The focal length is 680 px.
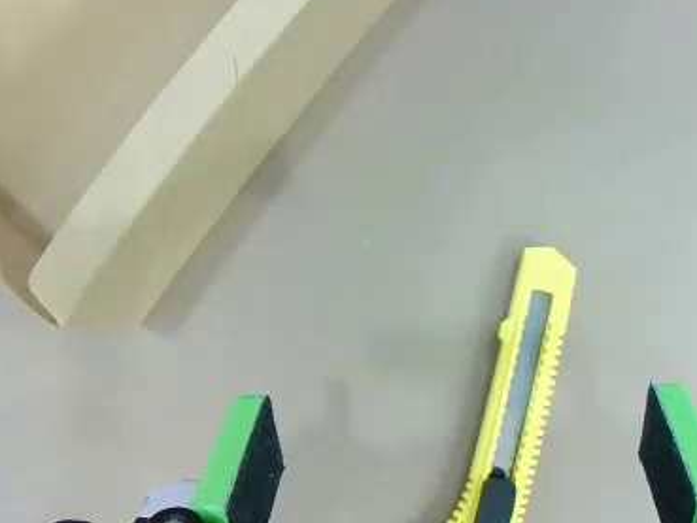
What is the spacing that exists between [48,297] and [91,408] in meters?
0.10

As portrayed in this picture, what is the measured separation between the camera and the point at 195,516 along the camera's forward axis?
0.10 m

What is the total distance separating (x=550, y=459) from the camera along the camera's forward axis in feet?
0.85

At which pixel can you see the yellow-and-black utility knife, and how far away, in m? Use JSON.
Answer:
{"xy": [514, 431], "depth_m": 0.254}

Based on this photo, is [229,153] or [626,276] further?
[626,276]

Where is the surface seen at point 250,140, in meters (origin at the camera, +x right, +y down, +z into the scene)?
(-0.034, -0.041, 0.232)

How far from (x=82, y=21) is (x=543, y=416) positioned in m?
0.25

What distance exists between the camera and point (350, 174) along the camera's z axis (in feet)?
0.88

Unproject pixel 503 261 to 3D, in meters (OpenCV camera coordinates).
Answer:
(0.061, 0.000, 0.265)

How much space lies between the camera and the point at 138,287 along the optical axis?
22.6cm

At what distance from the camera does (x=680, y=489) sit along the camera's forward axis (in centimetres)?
10.8

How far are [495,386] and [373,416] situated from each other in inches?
1.91

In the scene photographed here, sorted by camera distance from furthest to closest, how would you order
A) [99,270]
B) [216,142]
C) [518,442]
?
[518,442]
[216,142]
[99,270]

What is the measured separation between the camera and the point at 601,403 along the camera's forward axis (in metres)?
0.26

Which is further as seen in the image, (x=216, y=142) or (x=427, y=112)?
(x=427, y=112)

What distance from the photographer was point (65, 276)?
0.580 ft

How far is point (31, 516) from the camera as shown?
0.842 feet

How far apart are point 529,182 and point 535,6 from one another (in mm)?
79
